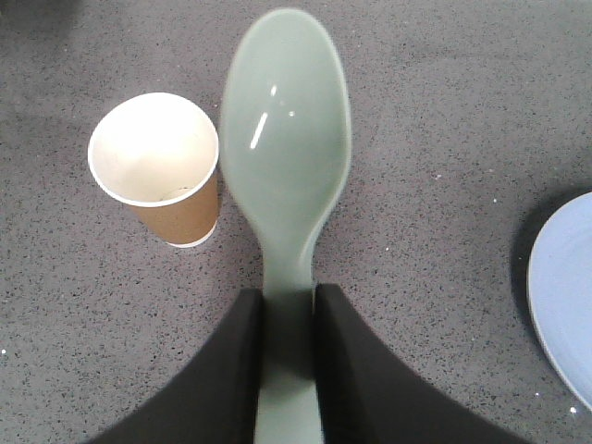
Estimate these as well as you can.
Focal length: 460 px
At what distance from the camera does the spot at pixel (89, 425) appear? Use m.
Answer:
0.356 metres.
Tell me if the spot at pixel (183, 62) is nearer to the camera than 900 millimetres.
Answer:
Yes.
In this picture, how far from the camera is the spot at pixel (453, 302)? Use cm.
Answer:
40.6 centimetres.
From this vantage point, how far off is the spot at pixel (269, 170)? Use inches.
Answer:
4.9 inches.
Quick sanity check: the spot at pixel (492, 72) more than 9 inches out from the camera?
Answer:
Yes.
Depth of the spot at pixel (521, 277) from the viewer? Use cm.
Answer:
41.6 centimetres.
